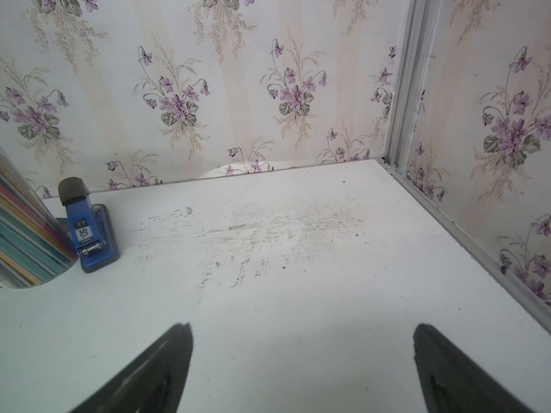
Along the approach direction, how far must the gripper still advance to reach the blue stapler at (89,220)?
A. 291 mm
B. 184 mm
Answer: B
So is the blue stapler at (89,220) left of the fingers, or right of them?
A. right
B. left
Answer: B
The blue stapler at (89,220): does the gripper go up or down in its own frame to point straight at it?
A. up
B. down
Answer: B
